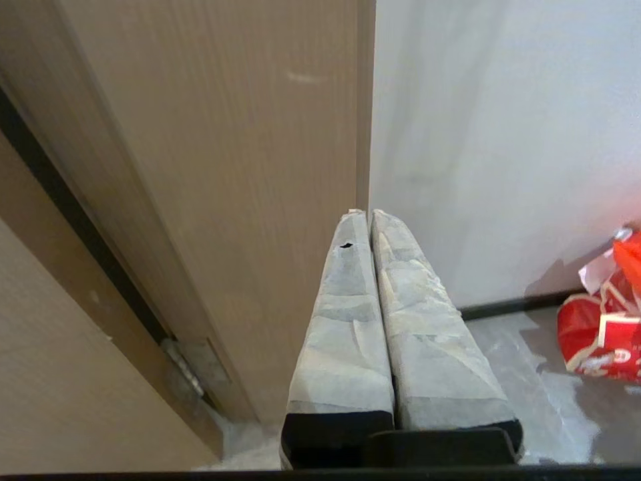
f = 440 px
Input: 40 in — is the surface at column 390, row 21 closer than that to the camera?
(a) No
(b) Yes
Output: (b) Yes
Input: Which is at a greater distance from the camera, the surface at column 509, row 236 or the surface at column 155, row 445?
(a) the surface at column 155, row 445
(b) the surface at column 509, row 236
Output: (b) the surface at column 509, row 236
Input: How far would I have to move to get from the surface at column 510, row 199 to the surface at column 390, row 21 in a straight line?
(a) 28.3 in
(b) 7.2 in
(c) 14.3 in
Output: (c) 14.3 in
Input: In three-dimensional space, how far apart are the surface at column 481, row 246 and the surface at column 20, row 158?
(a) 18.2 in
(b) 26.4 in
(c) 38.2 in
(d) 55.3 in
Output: (b) 26.4 in
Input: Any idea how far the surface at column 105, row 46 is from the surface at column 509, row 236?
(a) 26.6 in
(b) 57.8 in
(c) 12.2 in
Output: (a) 26.6 in
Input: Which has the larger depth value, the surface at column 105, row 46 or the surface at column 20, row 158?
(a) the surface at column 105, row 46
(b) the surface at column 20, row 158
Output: (b) the surface at column 20, row 158
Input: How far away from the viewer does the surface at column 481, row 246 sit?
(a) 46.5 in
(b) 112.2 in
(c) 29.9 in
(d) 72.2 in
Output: (c) 29.9 in
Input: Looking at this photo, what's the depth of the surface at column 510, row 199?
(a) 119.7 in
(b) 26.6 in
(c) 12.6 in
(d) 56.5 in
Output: (b) 26.6 in
